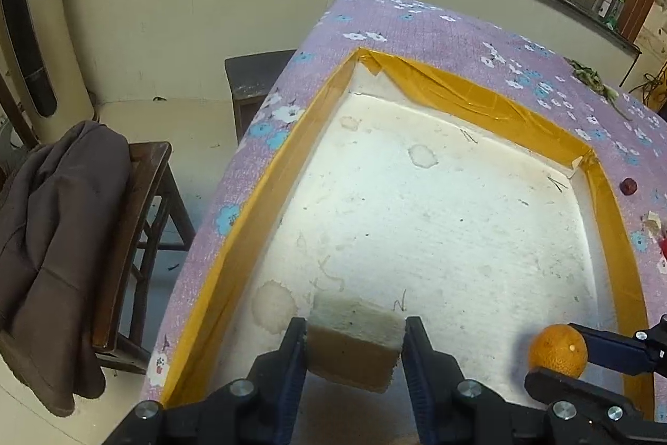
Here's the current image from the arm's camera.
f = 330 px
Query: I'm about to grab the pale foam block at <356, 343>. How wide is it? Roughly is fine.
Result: 3 centimeters
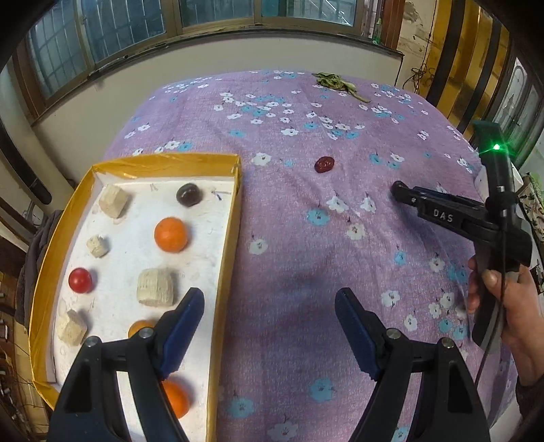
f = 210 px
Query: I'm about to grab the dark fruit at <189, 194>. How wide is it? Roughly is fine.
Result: 3 centimeters
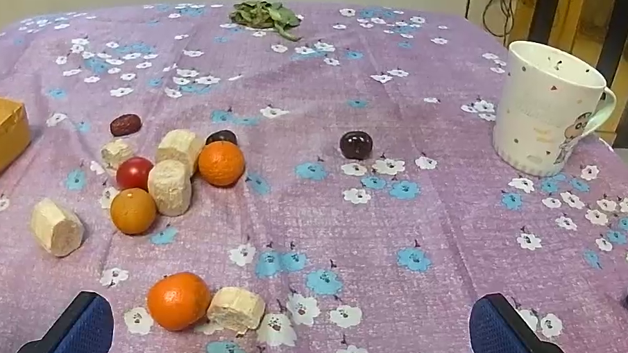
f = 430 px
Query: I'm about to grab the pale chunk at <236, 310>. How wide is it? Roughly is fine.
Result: 3 centimeters
